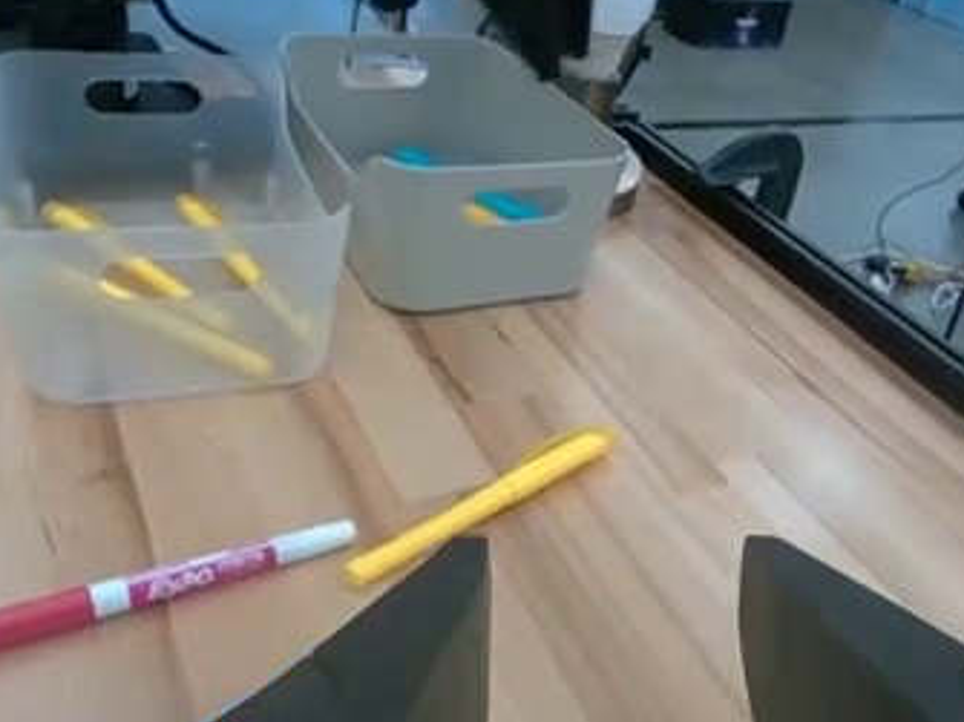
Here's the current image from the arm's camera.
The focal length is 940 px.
Operator: in the photo, which way should the gripper shift sideways to get in line with the yellow marker at <479, 504>?
[A] right
[B] left
Robot: B
Operator: so is the red-and-white marker at <145, 593> more than 100 millimeters from the fingertips in a straight line or what?
[A] No
[B] Yes
Robot: B
Operator: Does a forward move of 180 millimeters take the gripper's fingertips past the yellow marker at <479, 504>?
[A] No
[B] Yes
Robot: A
